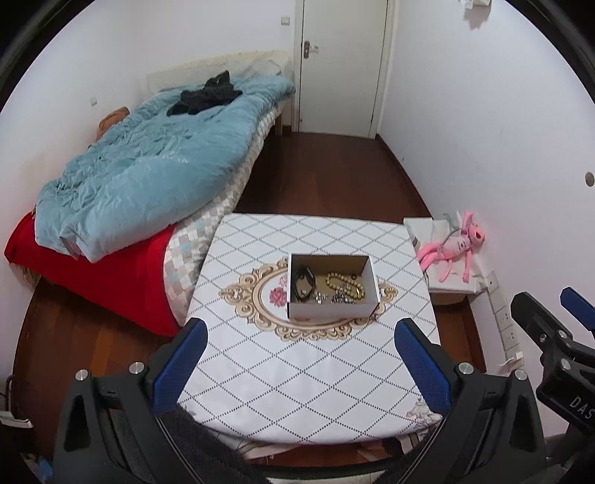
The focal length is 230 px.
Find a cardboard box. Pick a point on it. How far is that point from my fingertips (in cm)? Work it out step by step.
Where the fingertips would meet: pixel (298, 312), depth ≈ 13.1 cm
Cardboard box: pixel (321, 264), depth ≈ 50.7 cm
Forward = object depth - fingertip depth = 50.7 - 13.1 = 37.6 cm
Right of the fingertips ≈ 4.9 cm
Down from the fingertips ≈ -0.9 cm
Total distance = sqrt(forward^2 + right^2 + down^2) = sqrt(37.6^2 + 4.9^2 + (-0.9)^2) = 37.9 cm
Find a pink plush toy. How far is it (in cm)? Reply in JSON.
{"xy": [472, 237], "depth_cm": 79.0}
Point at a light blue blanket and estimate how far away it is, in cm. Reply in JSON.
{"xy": [156, 167], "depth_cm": 52.3}
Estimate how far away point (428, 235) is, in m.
0.980
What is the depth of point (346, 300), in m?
0.486
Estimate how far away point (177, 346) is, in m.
0.081
